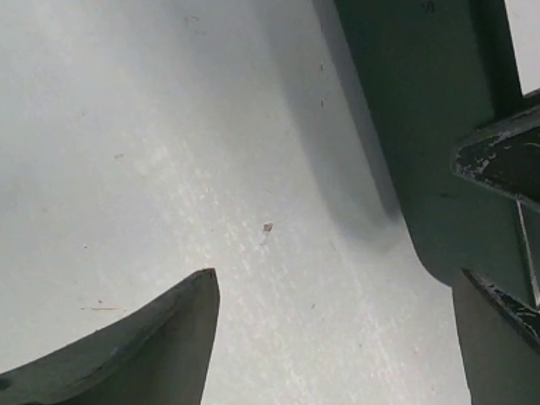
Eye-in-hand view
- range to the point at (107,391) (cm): 8.2
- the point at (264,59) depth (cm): 21.6
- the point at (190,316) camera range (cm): 12.5
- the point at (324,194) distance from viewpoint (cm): 24.3
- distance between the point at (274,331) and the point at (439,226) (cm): 8.6
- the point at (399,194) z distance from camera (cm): 25.0
